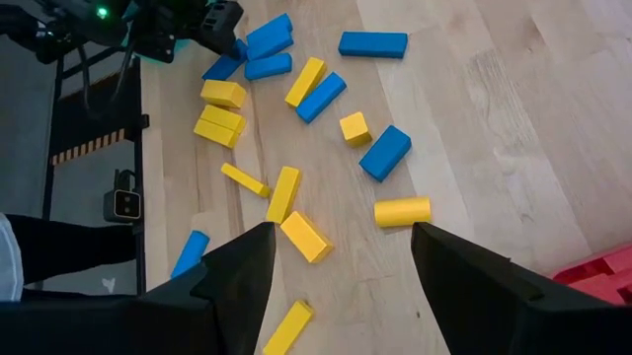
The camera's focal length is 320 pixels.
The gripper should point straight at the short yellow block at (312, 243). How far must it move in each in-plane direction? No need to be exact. Left 2 centimeters / down 15 centimeters
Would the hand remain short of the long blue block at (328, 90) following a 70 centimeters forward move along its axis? No
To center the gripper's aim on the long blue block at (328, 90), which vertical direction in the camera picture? Up
